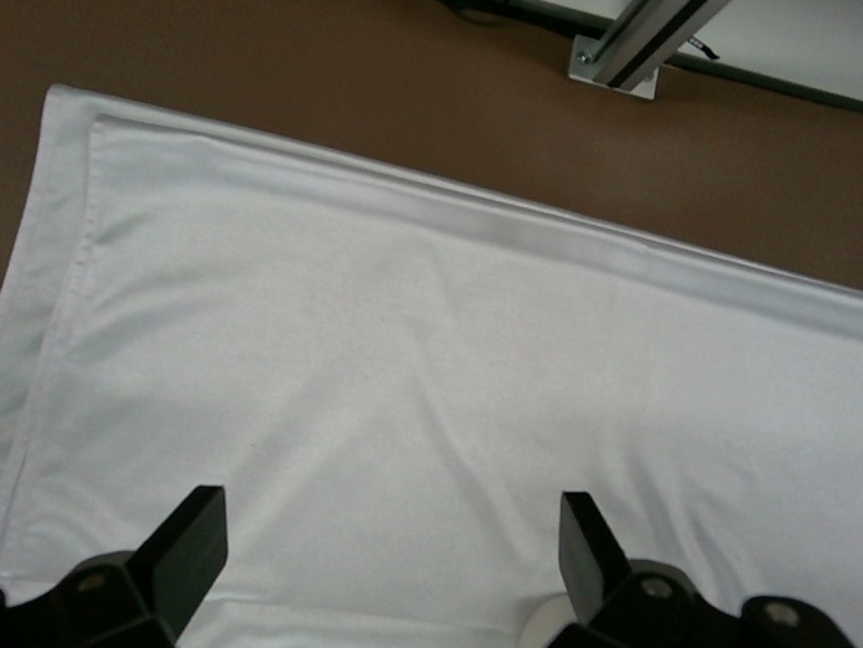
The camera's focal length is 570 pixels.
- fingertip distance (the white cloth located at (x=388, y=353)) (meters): 0.300
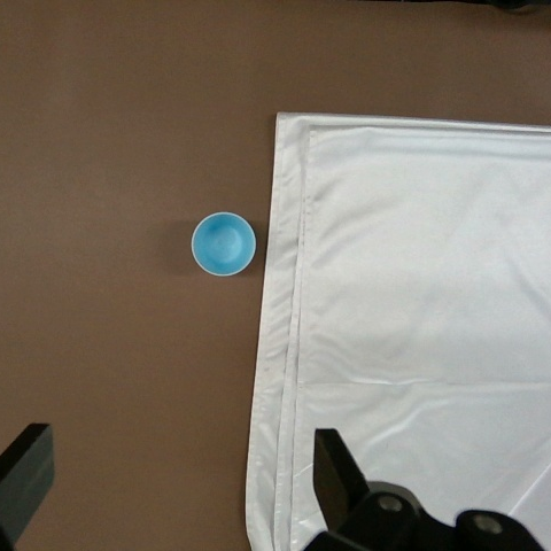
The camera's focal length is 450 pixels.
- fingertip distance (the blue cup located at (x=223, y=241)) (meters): 0.446
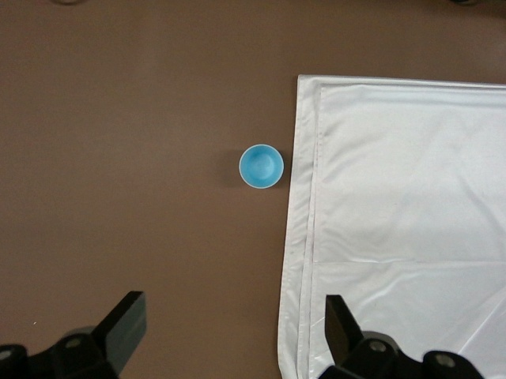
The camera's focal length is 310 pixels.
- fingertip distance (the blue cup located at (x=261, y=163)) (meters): 0.443
